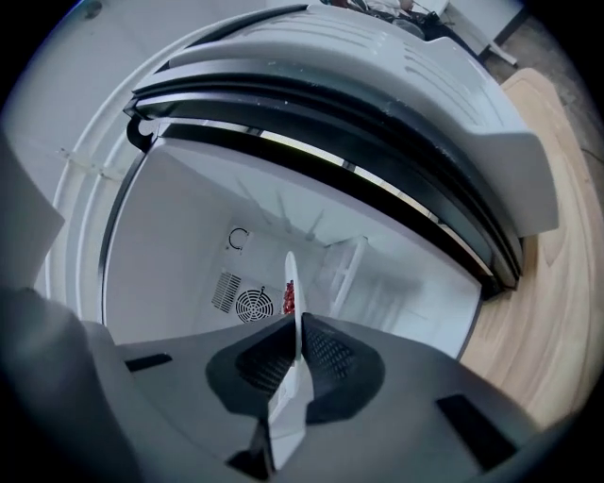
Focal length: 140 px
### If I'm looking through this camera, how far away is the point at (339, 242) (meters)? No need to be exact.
0.19 m.

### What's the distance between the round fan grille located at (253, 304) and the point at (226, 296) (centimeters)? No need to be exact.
Looks like 6 cm.

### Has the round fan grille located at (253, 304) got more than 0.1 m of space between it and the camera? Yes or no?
Yes.

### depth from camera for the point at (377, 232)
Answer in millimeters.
Close to 111 mm.

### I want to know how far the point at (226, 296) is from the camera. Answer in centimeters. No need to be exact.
Depth: 28 cm.

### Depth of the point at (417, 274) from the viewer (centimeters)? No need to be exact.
Somewhere near 16 cm.

